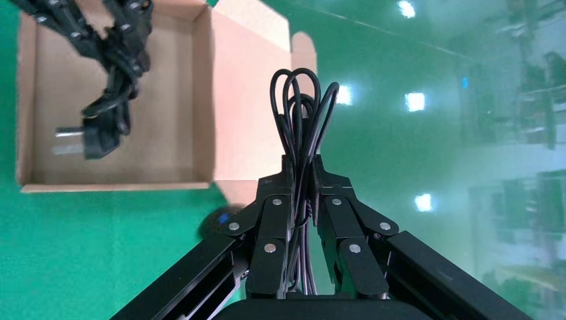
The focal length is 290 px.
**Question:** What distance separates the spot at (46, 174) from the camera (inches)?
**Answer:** approximately 11.3 inches

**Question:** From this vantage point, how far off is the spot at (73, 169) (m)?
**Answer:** approximately 0.298 meters

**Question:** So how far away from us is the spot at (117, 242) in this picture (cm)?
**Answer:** approximately 31.2 centimeters

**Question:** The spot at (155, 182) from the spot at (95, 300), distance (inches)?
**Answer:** approximately 5.3 inches

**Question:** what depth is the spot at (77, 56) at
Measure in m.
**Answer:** approximately 0.306 meters

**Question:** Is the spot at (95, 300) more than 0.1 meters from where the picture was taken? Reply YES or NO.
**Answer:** YES

